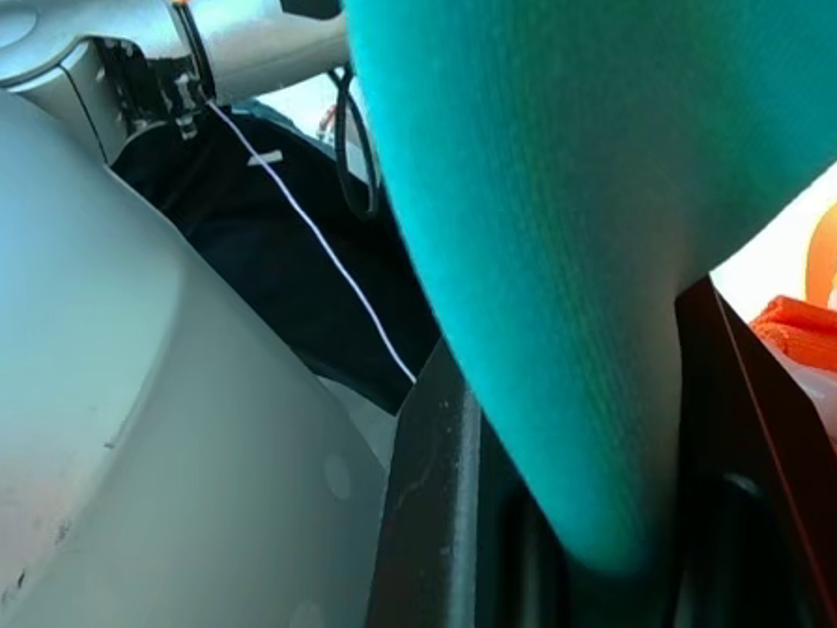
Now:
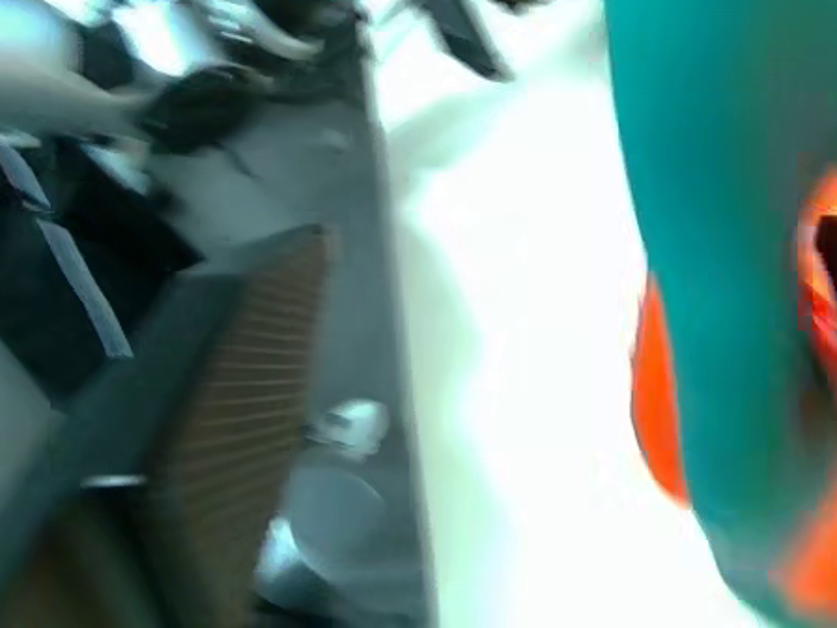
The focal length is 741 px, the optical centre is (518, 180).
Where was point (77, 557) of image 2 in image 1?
on the gripper
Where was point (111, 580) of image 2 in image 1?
on the gripper
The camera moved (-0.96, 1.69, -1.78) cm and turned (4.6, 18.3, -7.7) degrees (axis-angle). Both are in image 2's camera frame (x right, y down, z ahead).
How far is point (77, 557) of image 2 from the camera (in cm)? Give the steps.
In image 1: it moves with the camera, so can't triangulate
Depth by eye ≈ 5.5 cm
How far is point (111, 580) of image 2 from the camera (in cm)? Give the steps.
In image 1: it moves with the camera, so can't triangulate
Depth by eye ≈ 5.7 cm
